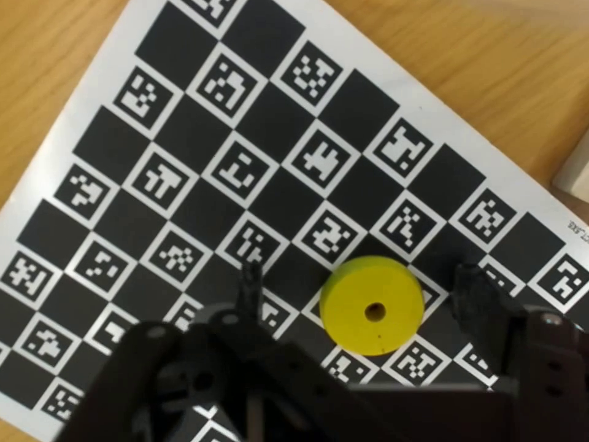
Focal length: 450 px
- Check whether the width of the yellow disc is under 5 cm. Answer in JSON.
- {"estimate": true}
